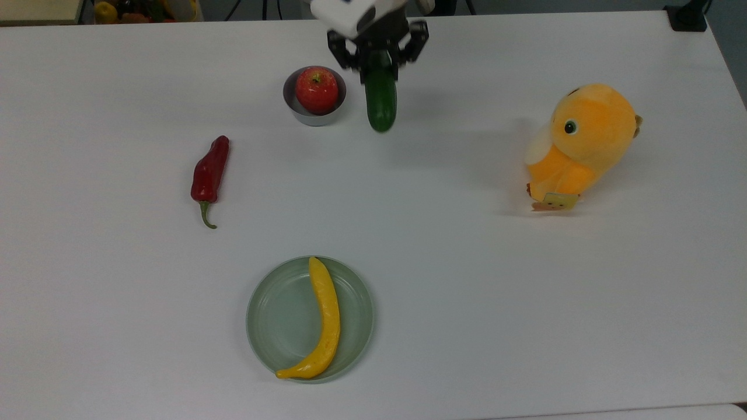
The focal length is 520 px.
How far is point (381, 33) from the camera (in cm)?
65.6
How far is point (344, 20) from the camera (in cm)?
57.9
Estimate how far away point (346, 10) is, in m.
0.579
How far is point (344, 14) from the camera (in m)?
0.579
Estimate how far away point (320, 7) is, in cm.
58.8
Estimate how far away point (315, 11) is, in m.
0.596
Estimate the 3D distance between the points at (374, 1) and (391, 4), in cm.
3.4
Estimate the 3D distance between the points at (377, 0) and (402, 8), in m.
0.066
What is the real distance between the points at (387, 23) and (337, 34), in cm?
9.0
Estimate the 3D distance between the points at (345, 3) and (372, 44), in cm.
12.2
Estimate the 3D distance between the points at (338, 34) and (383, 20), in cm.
8.9
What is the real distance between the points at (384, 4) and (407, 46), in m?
0.156
